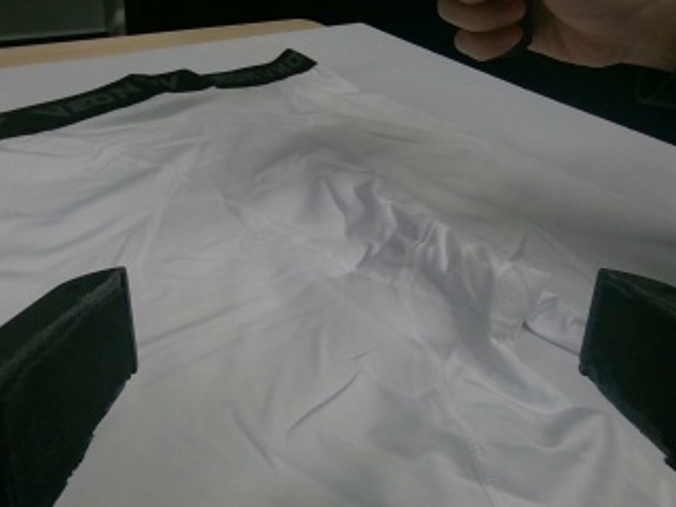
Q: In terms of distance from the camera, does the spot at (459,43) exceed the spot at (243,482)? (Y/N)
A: Y
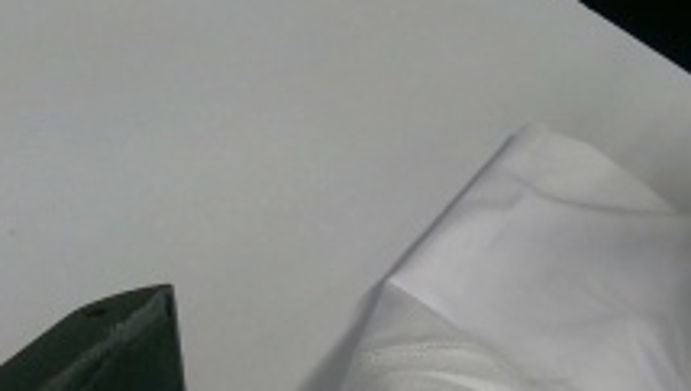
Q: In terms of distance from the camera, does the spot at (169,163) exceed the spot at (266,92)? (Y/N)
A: N
